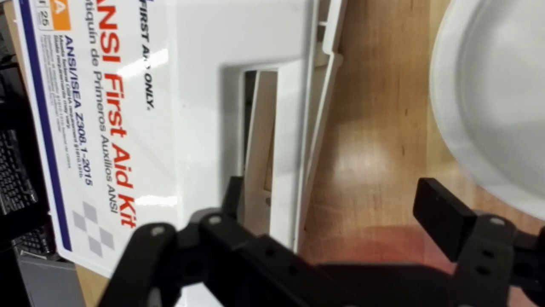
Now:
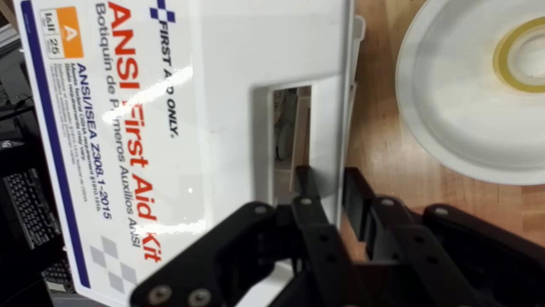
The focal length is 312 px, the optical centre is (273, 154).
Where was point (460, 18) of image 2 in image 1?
out of view
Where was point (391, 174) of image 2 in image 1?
[405, 191]
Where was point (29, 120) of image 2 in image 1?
[13, 78]
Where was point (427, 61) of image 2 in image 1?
[484, 35]
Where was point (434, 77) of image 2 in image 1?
[489, 61]
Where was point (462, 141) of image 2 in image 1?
[516, 158]
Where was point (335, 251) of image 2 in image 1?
on the gripper
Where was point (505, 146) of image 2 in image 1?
out of view
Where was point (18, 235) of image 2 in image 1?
out of view
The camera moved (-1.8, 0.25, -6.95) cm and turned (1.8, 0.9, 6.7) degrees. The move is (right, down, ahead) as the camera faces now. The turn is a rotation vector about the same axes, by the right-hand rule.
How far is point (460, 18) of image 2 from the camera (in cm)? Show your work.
In image 1: out of view, so can't triangulate
Depth ≈ 21.2 cm
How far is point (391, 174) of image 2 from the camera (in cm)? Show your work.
In image 1: (405, 191)
Lens distortion: small
Without the rotation = (405, 191) rotated by (-1.8, -0.9, -6.7) degrees = (404, 185)
Shift in x = 404 − 391 = 13 px
Pixels from centre = 404 − 273 = 131 px
Depth = (focal length × move right − pixels from centre × move ahead) / shift = (312 × (-1.8) − 131 × (-6.95)) / 13 = (-561.6 − (-910.45)) / 13 = 348.85 / 13 = 26.8 cm
